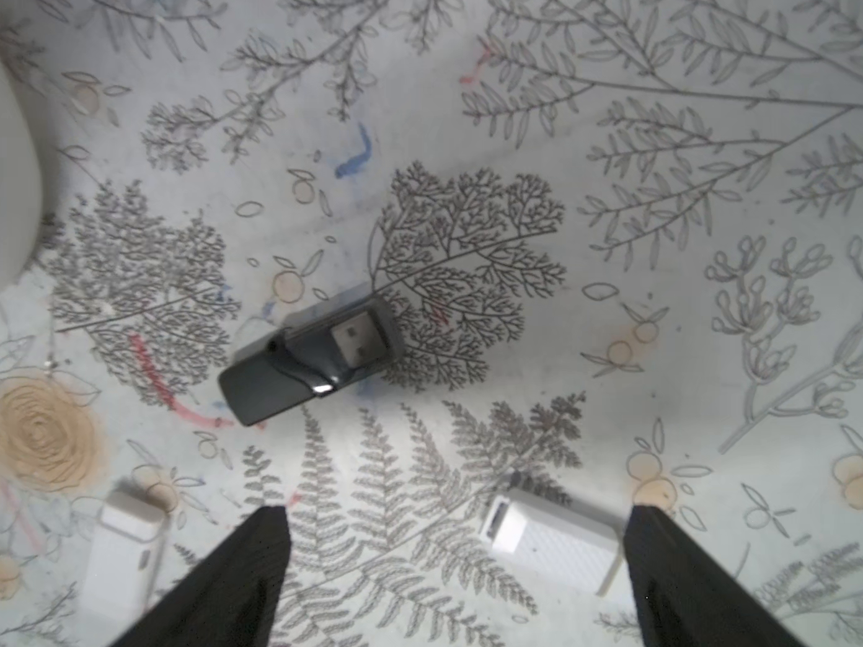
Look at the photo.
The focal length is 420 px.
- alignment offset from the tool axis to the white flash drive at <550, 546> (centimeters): right: 2.8 / down: 3.6
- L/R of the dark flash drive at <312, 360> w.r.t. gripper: left
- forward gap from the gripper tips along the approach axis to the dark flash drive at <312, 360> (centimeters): 3.2
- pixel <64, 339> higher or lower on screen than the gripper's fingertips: higher
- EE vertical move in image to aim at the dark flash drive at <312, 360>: up
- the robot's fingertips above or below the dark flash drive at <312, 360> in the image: below
